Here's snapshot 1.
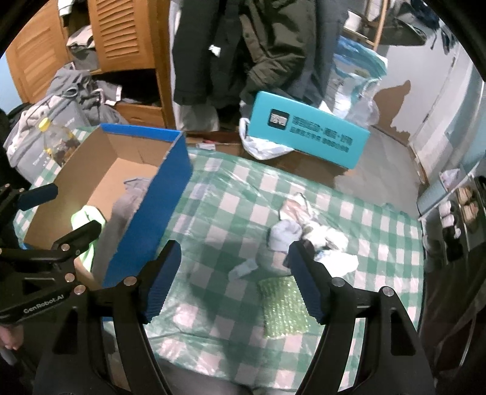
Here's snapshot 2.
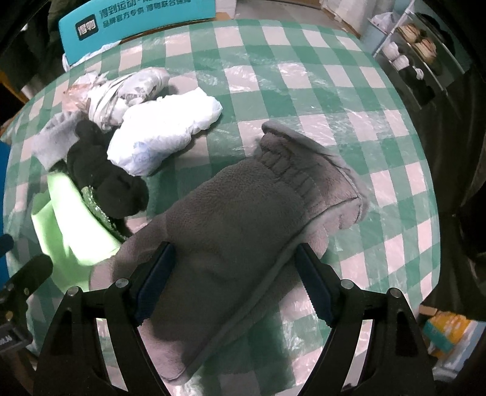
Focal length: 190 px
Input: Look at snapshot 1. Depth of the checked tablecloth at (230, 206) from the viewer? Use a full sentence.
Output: The checked tablecloth at (230, 206) appears at a camera distance of 34.2 cm.
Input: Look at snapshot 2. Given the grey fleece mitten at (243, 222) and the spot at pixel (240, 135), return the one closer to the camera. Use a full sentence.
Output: Comparing the grey fleece mitten at (243, 222) with the spot at pixel (240, 135), the nearer to the camera is the grey fleece mitten at (243, 222).
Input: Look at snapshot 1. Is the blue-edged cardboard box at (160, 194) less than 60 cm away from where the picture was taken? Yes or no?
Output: yes
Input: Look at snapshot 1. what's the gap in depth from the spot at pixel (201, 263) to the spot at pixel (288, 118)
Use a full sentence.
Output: The offset in depth of the spot at pixel (288, 118) relative to the spot at pixel (201, 263) is 17.6 cm.
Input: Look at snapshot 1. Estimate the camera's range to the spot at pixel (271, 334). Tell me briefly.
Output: The spot at pixel (271, 334) sits 23.3 cm from the camera.
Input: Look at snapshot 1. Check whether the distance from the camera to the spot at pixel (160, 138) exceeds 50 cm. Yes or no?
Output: no
